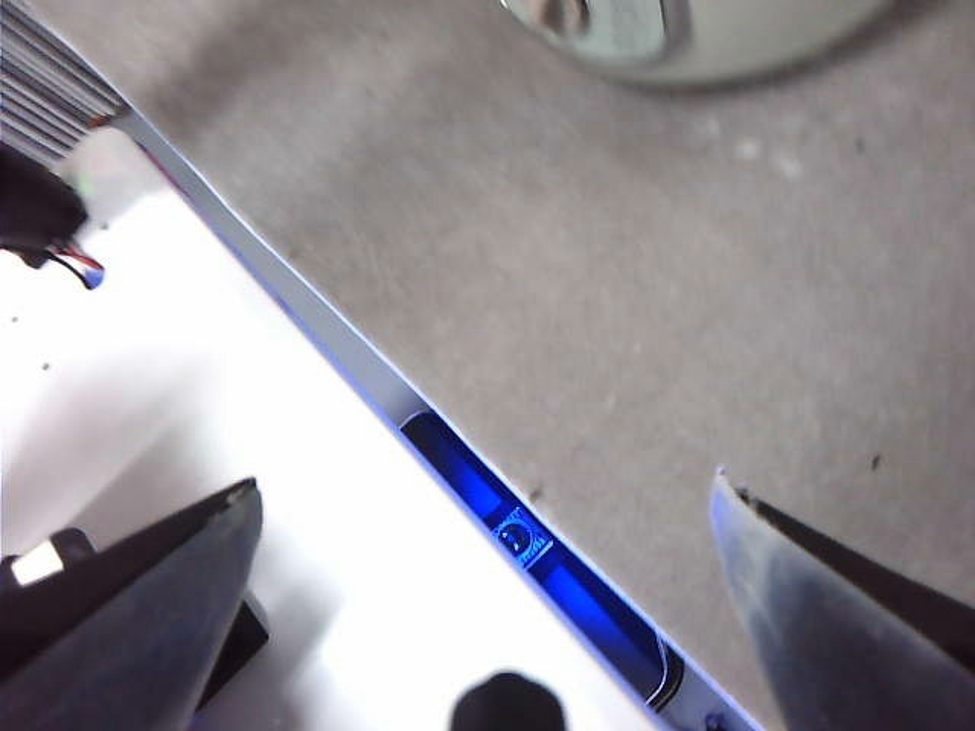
Input: Which horizontal and vertical shift centers the end effector on the pot at (686, 31)?
Output: 0.087 m right / 0.100 m up.
Input: How far is it, along the gripper's heading, from the fingertips to the pot at (686, 31)?
Output: 0.236 m.
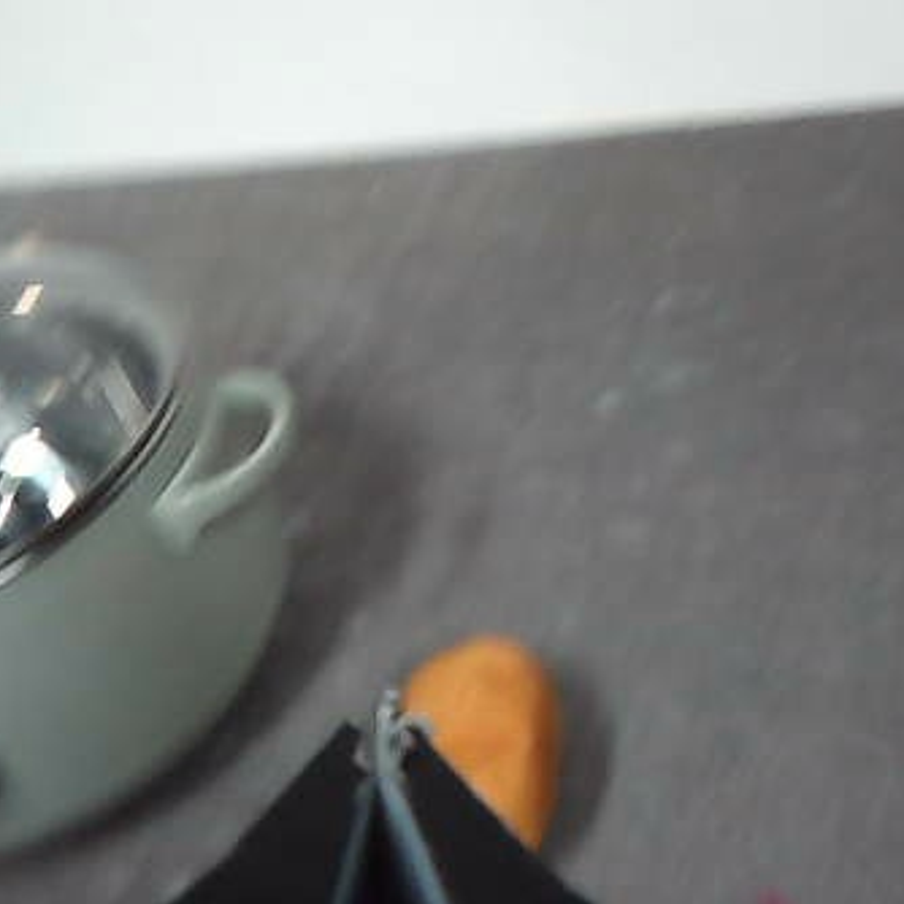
Input: How far is it, along the gripper's heading, from the fingertips to the potato?
Output: 0.223 m.
